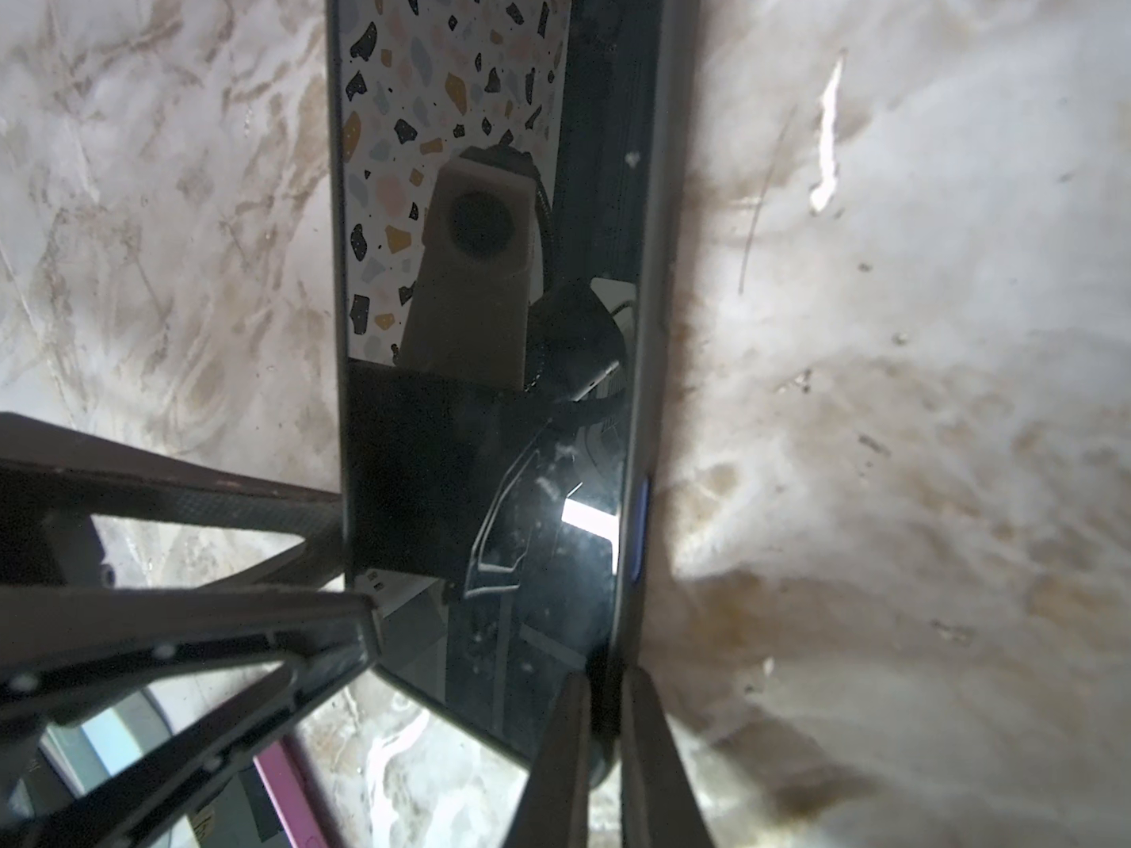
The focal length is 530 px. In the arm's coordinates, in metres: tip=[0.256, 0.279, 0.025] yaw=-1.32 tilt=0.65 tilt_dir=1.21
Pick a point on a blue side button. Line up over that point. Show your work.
Blue side button: pixel (640, 527)
Spot straight below the gripper: (628, 670)
Gap right in the picture ≈ 0.004 m
Gap up in the picture ≈ 0.028 m
Picture right, in the arm's axes = (cos(yaw), sin(yaw)) = (cos(-1.32), sin(-1.32)) = (0.248, -0.969)
Picture up, in the arm's axes = (-sin(yaw), cos(yaw)) = (0.969, 0.248)
Move = gap right · picture right + gap up · picture up = 0.004 · (0.248, -0.969) + 0.028 · (0.969, 0.248) = (0.028, 0.003) m
New position = tip + move = (0.256, 0.279) + (0.028, 0.003) = (0.284, 0.282) m
Distance to move = √(0.028² + 0.003²) = 0.028 m
Lined up to begin with (within 0.02 m)? 0.028 ≥ 0.02, so no
